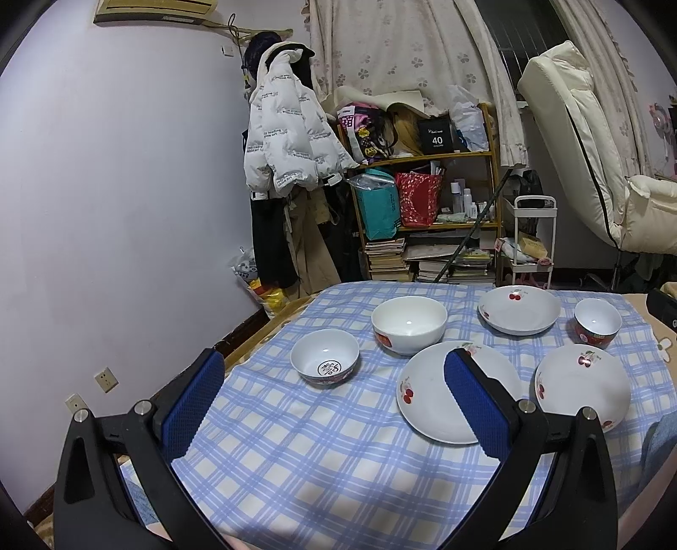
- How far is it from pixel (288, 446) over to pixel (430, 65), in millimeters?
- 1565 mm.
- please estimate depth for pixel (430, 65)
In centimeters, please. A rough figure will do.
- 95 cm.
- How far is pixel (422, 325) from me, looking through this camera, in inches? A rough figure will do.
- 19 in.
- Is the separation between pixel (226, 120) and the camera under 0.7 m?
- No.
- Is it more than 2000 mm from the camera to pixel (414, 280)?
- No.
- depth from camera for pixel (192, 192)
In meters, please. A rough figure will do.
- 1.09 m.
